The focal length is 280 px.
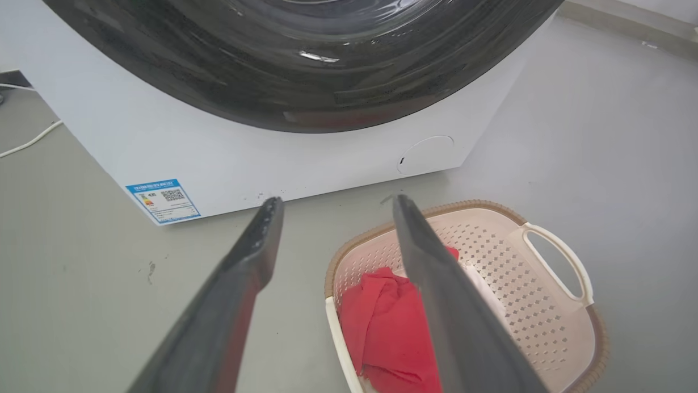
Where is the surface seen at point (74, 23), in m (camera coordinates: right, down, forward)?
(-0.213, -0.135, 0.195)

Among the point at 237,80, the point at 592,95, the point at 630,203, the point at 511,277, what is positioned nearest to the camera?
the point at 237,80

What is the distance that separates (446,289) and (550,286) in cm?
41.8

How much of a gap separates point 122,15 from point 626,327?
790 millimetres

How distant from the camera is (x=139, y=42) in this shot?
0.222m

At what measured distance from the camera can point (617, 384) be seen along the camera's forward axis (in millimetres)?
407

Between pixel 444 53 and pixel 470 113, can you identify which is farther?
pixel 470 113

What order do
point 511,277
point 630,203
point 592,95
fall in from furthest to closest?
1. point 592,95
2. point 630,203
3. point 511,277

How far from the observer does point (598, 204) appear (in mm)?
603

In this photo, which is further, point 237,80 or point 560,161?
point 560,161

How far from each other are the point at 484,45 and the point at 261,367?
515 mm

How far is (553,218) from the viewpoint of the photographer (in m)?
0.580

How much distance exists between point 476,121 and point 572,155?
372mm

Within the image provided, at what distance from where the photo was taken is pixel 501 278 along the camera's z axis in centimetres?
44.8

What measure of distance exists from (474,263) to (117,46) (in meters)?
0.544

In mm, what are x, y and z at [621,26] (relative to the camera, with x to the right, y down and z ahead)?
(1227, -762, 1167)

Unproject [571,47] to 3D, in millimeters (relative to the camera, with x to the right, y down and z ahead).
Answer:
(846, -566, 1012)

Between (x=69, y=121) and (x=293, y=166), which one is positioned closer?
(x=69, y=121)

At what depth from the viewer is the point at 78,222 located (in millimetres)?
529

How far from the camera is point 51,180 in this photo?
581 millimetres

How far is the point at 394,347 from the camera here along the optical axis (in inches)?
14.39

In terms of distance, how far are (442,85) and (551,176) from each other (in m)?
0.486

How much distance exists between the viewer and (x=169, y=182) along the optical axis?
0.411 metres
